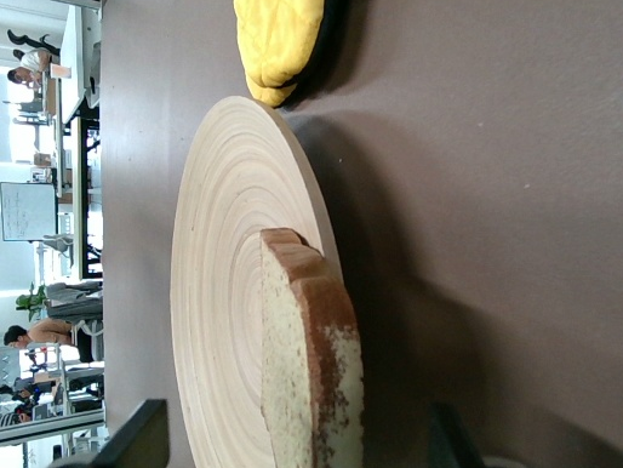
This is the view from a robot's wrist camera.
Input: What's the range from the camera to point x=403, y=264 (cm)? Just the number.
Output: 21.5
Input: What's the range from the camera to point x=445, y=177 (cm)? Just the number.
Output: 19.1
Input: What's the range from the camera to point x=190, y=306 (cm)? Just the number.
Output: 41.6
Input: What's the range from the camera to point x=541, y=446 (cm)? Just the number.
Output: 15.3
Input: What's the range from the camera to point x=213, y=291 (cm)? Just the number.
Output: 38.5
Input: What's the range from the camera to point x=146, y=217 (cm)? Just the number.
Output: 73.4
